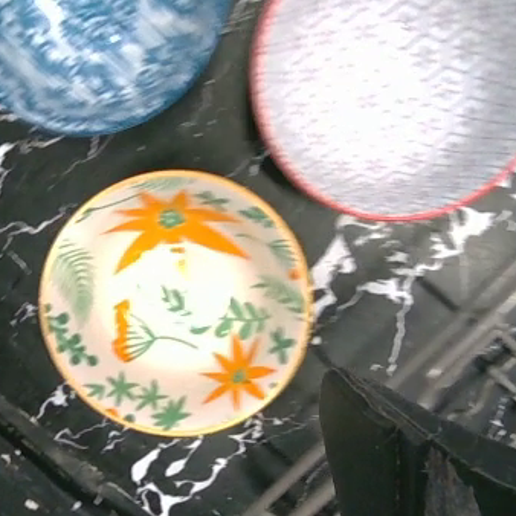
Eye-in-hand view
### Sweeping your eyes across from the right edge, would the orange floral bowl at (176, 306) be seen before or after the midpoint?
After.

### If the orange floral bowl at (176, 306) were pushed sideways toward the image's middle, would it go right or left?
Right.

### Which way does the blue bowl at (84, 34) travel if it's shoved inward, toward the photo's middle, left or right?
Right.

